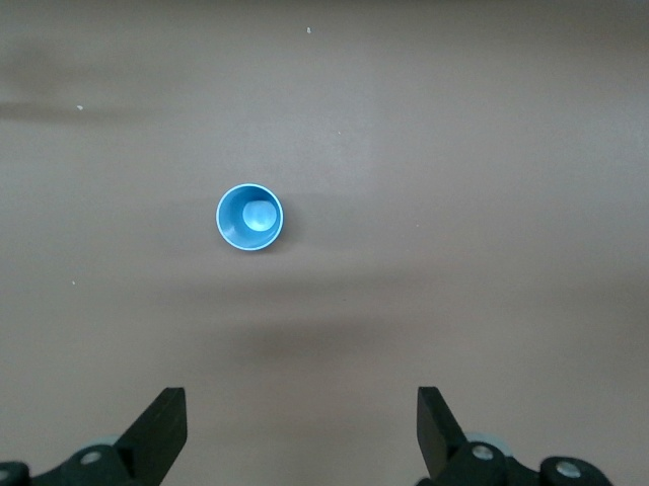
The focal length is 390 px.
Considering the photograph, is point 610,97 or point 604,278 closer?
point 610,97

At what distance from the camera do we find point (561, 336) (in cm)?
61.9

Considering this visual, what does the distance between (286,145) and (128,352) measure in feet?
1.27

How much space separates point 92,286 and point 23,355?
5.94 inches

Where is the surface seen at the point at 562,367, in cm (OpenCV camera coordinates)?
(37.7, 19.3, 62.6)

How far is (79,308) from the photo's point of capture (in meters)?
0.57

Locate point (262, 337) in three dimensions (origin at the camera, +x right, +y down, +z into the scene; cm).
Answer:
(-9.9, 13.6, 59.2)

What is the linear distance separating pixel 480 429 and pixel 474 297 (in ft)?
0.73

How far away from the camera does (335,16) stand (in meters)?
0.53

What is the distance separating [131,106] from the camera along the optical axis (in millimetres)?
534

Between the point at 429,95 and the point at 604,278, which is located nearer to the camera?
the point at 429,95

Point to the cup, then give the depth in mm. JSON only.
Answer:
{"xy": [249, 217], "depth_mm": 555}

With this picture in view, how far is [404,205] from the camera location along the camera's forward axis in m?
0.58

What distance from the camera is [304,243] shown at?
1.890 feet

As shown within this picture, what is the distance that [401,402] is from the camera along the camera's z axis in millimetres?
618

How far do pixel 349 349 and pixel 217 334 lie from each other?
0.20m

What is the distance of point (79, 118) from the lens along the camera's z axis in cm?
53.2
